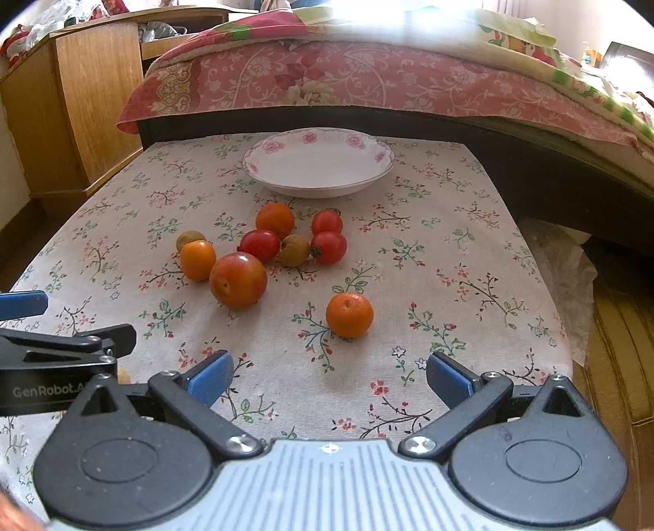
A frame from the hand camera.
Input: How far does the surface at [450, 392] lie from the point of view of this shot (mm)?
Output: Approx. 102 millimetres
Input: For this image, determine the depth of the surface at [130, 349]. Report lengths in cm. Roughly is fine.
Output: Approx. 15 centimetres
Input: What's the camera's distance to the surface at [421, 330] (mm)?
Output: Approx. 215 millimetres
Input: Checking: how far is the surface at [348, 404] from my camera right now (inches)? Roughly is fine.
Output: Approx. 7 inches
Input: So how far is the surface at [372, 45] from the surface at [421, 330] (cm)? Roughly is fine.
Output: Approx. 44 centimetres
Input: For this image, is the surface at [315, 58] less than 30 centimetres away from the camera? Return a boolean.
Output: False
